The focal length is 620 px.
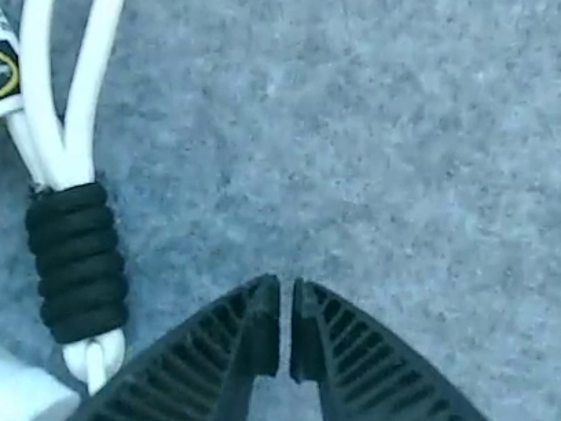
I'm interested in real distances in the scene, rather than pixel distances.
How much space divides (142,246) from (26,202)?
0.029m

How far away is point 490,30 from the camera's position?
0.475ft

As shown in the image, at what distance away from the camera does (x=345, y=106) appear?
5.70 inches

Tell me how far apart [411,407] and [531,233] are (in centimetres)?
6.4

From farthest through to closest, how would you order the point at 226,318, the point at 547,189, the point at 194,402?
the point at 547,189, the point at 226,318, the point at 194,402

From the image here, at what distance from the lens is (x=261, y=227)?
14.3 cm

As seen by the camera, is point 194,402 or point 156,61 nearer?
point 194,402

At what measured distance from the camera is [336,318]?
116 mm

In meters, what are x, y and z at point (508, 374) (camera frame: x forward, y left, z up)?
(0.135, -0.050, -0.036)

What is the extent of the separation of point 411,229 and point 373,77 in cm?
3.7

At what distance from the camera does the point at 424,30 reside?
0.478 feet

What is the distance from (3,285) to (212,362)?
64mm

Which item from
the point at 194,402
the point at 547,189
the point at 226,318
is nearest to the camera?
the point at 194,402

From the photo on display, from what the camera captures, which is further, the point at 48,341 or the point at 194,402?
the point at 48,341

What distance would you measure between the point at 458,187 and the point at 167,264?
69 mm

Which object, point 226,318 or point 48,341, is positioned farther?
point 48,341

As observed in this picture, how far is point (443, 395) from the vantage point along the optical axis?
94 millimetres

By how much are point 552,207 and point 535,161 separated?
0.036ft

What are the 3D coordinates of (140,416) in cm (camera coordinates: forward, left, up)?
(9.4, 2.0, -3.0)

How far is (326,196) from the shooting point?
14.3 cm

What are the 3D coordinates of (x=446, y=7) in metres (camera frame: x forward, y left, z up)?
(0.146, -0.040, 0.049)

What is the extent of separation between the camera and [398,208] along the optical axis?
141 mm

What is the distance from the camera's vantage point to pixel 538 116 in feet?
0.465
